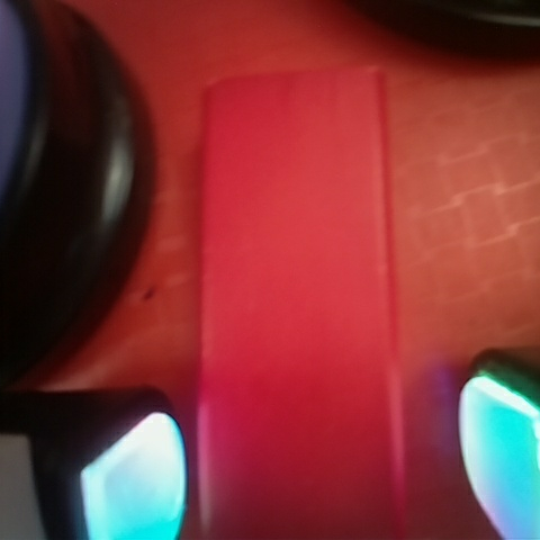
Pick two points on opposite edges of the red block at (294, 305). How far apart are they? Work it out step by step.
True size: about 2.7 cm
Endpoints: (202, 308), (391, 302)
Size in the image = sqrt((391 - 202)^2 + (308 - 302)^2) = 189 px
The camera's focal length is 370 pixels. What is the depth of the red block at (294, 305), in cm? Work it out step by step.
Depth = focal length * true size / size in the image = 370 * 2.7 / 189 = 5.3 cm
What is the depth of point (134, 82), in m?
0.070
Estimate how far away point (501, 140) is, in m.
0.066
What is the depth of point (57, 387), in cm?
6.3
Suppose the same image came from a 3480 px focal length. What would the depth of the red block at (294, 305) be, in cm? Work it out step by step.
Depth = focal length * true size / size in the image = 3480 * 2.7 / 189 = 49.7 cm
